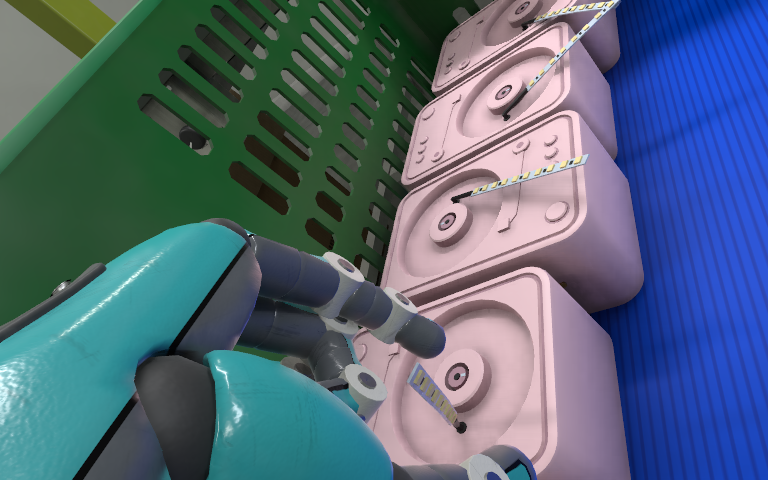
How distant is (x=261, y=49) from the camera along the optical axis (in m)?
3.094

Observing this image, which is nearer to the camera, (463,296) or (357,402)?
(357,402)

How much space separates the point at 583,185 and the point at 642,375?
77 millimetres

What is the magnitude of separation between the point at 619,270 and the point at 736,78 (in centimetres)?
12.3

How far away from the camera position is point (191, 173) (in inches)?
9.57

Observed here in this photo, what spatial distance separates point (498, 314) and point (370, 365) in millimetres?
66

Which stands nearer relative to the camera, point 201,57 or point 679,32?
point 201,57

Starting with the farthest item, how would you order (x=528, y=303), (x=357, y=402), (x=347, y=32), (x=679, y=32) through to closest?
1. (x=347, y=32)
2. (x=679, y=32)
3. (x=528, y=303)
4. (x=357, y=402)

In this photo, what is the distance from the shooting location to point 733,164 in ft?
0.758

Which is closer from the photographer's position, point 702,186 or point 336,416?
point 336,416

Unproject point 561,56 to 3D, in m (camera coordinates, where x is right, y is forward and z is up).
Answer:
(0.091, 0.273, 0.094)

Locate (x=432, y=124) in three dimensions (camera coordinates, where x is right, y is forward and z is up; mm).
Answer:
(31, 344, 75)

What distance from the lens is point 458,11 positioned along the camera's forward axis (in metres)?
2.224

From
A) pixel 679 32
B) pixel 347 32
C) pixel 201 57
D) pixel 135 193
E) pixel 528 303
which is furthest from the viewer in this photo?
pixel 347 32

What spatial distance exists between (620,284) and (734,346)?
0.046 m

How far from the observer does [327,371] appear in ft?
0.337

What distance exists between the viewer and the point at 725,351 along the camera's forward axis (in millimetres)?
189

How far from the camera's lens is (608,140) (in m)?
0.279

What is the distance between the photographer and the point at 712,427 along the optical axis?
178mm

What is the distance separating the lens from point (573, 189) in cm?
21.7

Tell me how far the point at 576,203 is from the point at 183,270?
0.177m

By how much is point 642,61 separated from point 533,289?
194 millimetres

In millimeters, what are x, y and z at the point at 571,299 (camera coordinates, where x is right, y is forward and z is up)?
(73, 206, -23)
